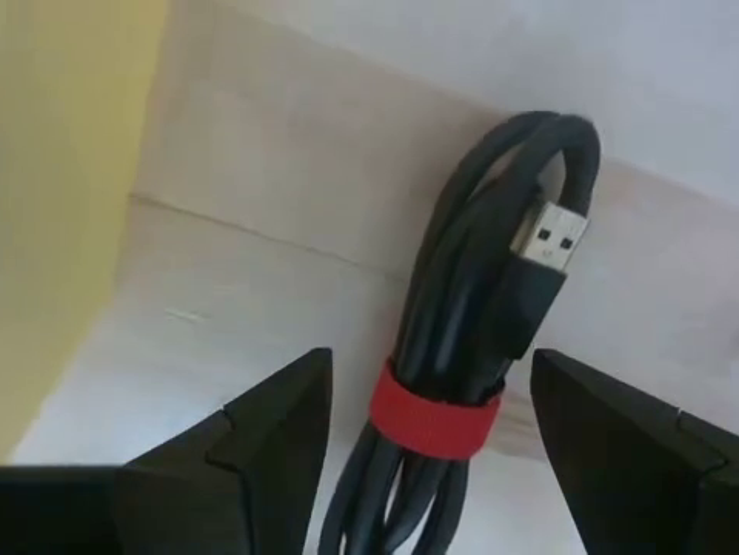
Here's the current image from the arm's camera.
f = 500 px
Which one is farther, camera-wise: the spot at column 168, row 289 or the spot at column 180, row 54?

That's the spot at column 168, row 289.

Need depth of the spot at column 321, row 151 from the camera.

11.5 centimetres from the camera.

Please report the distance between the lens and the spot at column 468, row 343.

Close to 11.0 centimetres.

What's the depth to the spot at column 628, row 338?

About 13.8 centimetres.

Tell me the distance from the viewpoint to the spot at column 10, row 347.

Maybe 12.2 centimetres.

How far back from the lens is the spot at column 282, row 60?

It's 10.8 centimetres away.

